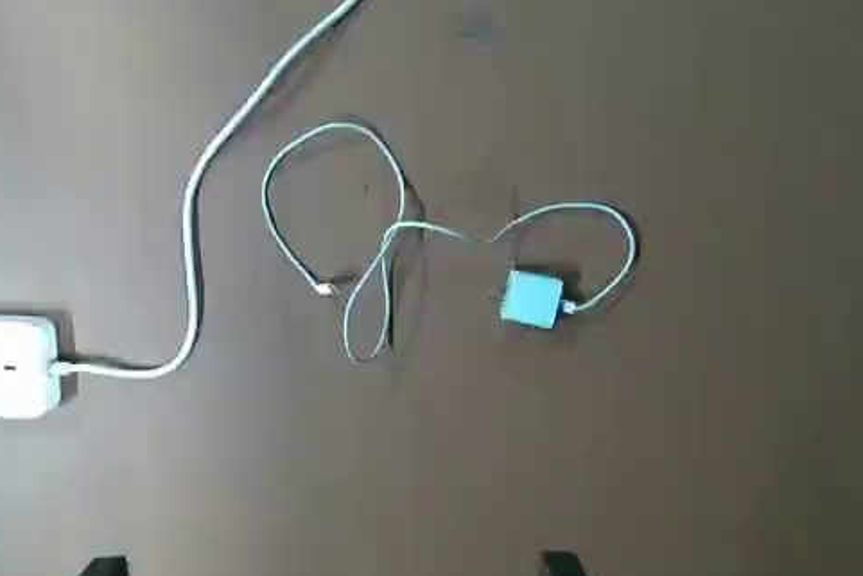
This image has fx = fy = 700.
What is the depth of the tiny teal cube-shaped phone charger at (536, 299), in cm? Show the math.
Real size ~ 4.8 cm
Endpoints: (505, 293), (561, 305)
Size in pixels = sqrt((561 - 505)**2 + (305 - 293)**2) = 57 px
Distance = focal length * real size / size in pixels = 700 * 4.8 / 57 = 58.9 cm
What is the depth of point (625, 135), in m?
0.575
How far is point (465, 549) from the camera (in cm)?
65.6
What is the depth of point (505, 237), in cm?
59.6
